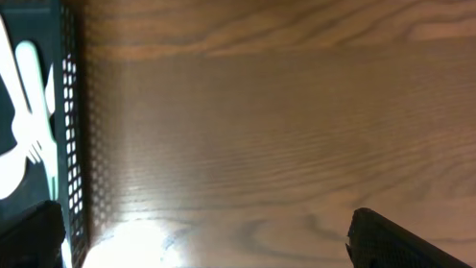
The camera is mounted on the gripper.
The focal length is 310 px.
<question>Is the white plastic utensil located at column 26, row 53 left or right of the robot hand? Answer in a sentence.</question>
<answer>In this image, the white plastic utensil located at column 26, row 53 sits on the gripper's left.</answer>
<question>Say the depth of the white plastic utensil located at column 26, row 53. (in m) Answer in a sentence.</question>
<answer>From where the picture was taken, the white plastic utensil located at column 26, row 53 is about 0.318 meters away.</answer>
